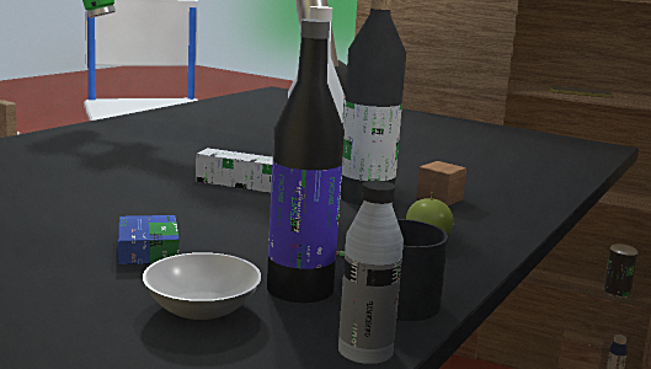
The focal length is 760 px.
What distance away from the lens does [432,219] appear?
100.0 centimetres

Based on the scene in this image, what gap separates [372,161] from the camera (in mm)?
1148

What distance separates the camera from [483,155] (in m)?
1.519

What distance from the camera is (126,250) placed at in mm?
897

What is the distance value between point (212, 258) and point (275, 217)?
9.1cm

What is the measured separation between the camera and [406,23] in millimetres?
1947

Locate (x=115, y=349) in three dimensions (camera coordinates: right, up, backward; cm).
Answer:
(-19.6, -15.4, -71.6)

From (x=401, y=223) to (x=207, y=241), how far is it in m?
0.270

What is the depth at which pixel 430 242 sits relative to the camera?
85.9 centimetres

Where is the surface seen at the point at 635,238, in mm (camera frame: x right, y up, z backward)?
(831, -143, -2062)

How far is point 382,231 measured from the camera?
69.0cm

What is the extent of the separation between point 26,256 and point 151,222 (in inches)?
5.96

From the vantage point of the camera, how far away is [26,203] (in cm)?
108.4

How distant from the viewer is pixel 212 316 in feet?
2.517

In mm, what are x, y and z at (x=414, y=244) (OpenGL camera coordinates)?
(100, -67, -871)
